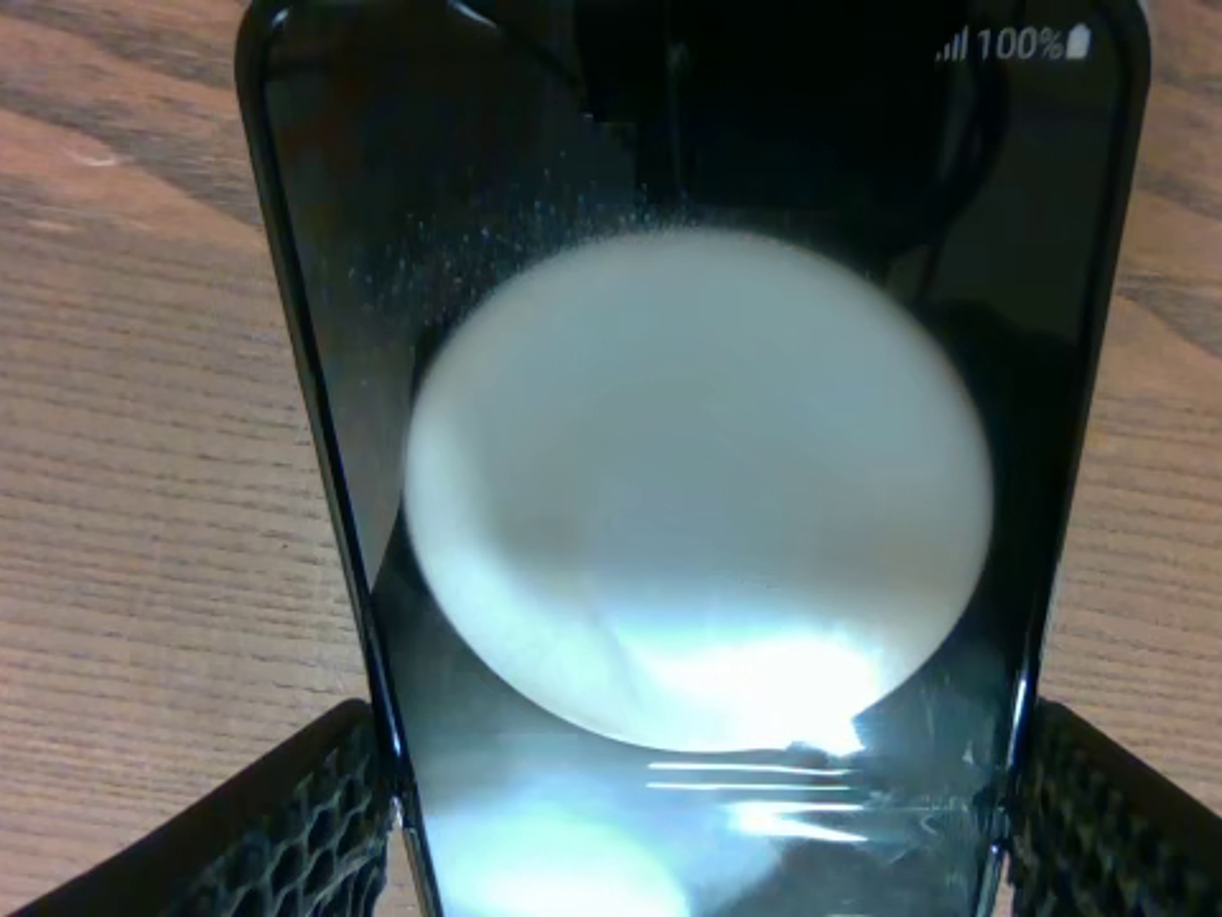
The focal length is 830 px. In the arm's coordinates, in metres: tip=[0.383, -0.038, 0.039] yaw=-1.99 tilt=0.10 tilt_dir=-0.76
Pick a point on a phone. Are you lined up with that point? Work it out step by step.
Phone: pixel (487, 131)
Where the gripper would land: (698, 752)
Error right in the picture: about -0.019 m
Error up in the picture: about 0.067 m
Picture right, in the arm's axes = (cos(yaw), sin(yaw)) = (cos(-1.99), sin(-1.99)) = (-0.407, -0.913)
Picture up, in the arm's axes = (-sin(yaw), cos(yaw)) = (0.913, -0.407)
Move = error right * picture right + error up * picture up = -0.019 * (-0.407, -0.913) + 0.067 * (0.913, -0.407) = (0.069, -0.010) m
Target = tip + move = (0.383, -0.038) + (0.069, -0.010) = (0.452, -0.048) m
Length of the move = sqrt(0.069^2 + (-0.010)^2) = 0.070 m
Lined up (within 0.02 m)? 0.070 >= 0.02, so no
